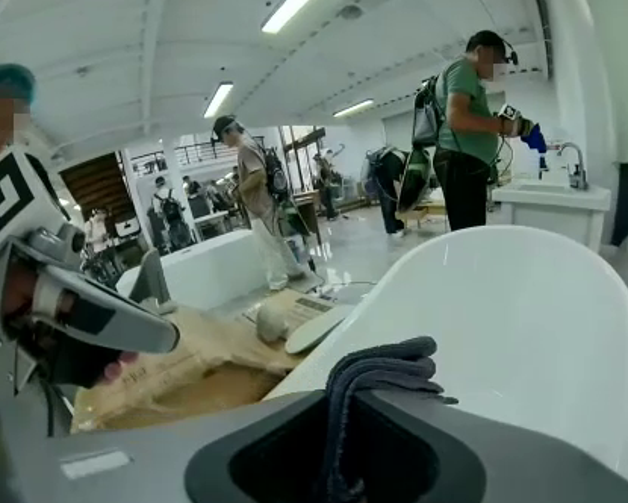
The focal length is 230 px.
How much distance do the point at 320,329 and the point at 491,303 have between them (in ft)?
2.00

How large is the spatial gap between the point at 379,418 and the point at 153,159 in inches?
217.26

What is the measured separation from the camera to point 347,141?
483.1cm

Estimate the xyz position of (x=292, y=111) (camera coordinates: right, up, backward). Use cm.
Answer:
(-52.1, 309.1, -475.1)

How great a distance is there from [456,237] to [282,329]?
71.9cm

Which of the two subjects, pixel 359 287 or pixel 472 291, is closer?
pixel 472 291

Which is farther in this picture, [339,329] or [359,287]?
[359,287]

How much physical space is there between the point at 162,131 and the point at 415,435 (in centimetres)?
534.7

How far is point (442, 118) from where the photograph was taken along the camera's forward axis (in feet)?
3.44

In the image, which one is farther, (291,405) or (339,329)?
(339,329)

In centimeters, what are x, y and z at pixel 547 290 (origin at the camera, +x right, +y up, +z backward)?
(71.4, -10.0, -48.5)

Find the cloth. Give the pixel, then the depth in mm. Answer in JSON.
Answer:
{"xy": [379, 362], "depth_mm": 104}

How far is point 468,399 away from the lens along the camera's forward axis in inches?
23.18

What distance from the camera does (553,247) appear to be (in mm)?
507

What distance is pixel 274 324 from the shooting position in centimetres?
74.1

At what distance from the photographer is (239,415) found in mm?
74

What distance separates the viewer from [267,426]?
0.07m

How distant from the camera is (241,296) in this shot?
8.088ft
